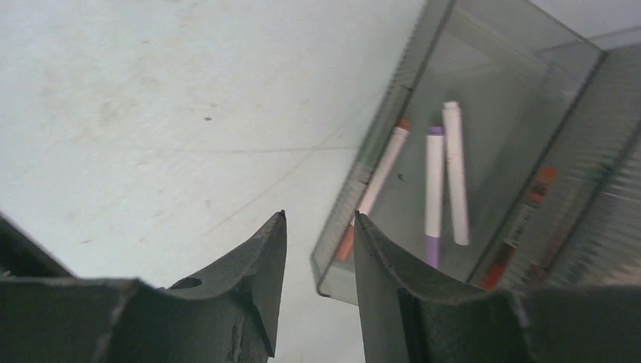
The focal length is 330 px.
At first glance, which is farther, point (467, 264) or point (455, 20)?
point (467, 264)

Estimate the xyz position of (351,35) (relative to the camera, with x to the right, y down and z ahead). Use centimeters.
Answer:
(2.2, -11.1, 24.7)

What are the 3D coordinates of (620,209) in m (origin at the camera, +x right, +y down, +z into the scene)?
(0.155, 0.014, 0.168)

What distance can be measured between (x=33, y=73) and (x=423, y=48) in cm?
26.8

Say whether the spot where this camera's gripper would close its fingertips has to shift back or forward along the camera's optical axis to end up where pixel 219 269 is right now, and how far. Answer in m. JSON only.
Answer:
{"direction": "back", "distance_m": 0.065}

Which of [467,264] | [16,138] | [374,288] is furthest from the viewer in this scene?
[467,264]

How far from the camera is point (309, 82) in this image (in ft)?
0.82

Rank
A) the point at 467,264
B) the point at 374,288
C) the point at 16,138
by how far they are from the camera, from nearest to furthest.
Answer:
1. the point at 374,288
2. the point at 16,138
3. the point at 467,264

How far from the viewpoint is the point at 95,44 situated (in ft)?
0.72

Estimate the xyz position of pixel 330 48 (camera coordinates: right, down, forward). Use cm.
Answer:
(0.6, -10.1, 24.7)

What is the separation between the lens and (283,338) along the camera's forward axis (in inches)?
11.56

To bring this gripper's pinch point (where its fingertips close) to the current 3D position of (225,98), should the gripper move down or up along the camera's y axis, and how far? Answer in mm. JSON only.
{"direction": "up", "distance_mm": 78}

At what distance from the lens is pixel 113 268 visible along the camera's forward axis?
0.25m

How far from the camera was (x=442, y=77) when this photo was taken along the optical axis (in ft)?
0.87

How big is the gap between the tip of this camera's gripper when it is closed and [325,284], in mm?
103

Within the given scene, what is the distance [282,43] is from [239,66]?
3.5 cm

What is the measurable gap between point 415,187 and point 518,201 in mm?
79

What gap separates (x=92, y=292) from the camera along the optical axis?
0.108 ft

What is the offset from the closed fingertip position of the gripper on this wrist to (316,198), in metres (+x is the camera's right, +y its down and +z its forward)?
(-0.004, -0.003, 0.121)

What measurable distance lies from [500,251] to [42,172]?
0.33 metres

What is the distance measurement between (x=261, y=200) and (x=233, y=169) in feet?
0.11

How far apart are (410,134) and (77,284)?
26.2cm

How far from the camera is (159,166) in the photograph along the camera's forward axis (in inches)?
9.60

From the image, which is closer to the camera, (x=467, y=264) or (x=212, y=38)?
(x=212, y=38)

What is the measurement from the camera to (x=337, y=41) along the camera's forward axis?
0.25m

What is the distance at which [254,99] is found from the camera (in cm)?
24.5

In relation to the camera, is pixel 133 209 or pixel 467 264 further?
pixel 467 264
